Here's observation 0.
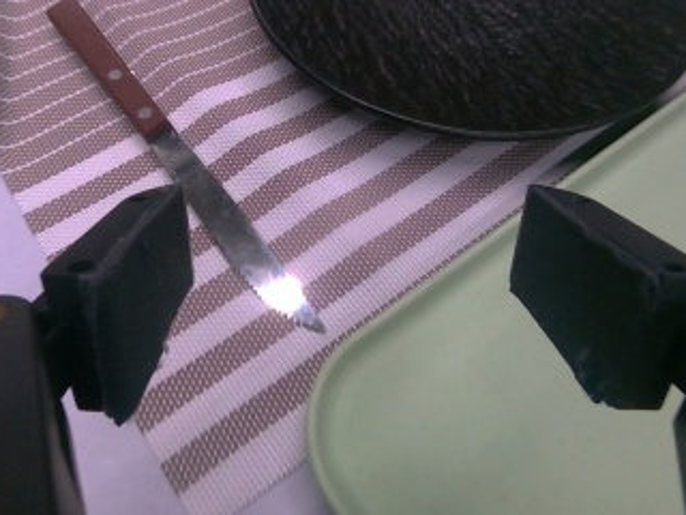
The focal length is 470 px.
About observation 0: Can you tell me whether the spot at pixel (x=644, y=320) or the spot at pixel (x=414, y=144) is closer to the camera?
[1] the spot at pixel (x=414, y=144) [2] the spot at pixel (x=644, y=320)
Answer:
2
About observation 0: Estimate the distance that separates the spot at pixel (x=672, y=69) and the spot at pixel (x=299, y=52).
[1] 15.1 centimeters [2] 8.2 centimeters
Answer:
1
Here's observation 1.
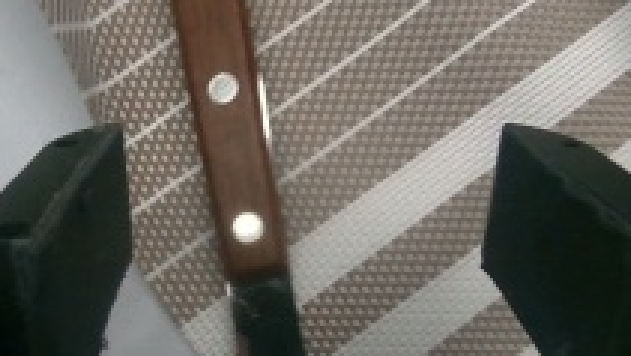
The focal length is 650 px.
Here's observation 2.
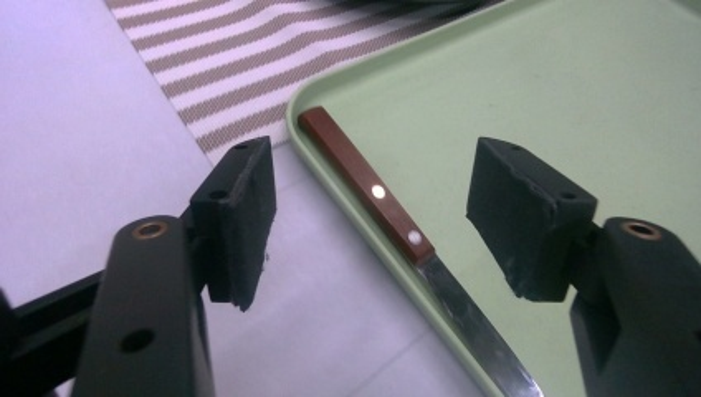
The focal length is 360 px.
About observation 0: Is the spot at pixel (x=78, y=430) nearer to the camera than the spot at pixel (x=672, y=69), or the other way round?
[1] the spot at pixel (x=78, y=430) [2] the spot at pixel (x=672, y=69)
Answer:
1
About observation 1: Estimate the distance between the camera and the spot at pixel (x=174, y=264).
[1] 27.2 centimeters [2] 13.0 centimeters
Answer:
2
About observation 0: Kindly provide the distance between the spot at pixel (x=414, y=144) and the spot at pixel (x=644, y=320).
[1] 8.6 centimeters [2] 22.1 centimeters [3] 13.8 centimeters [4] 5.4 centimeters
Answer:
3
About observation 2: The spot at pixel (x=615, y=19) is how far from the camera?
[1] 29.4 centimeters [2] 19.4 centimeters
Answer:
1
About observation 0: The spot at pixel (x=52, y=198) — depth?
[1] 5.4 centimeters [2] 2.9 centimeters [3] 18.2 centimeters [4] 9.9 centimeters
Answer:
3
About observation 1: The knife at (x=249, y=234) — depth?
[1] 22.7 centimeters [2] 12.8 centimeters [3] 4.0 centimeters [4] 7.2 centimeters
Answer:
2
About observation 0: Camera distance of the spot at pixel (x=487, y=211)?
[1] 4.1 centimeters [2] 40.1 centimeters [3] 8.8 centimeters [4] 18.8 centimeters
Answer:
4
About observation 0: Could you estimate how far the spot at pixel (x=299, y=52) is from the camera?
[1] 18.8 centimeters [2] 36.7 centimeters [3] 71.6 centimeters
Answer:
1
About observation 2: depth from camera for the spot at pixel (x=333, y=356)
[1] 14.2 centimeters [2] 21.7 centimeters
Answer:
1
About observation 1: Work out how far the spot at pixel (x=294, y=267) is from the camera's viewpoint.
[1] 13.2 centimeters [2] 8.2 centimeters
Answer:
1
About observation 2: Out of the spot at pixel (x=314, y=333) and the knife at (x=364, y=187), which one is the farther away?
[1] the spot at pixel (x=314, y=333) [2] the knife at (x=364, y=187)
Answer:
2
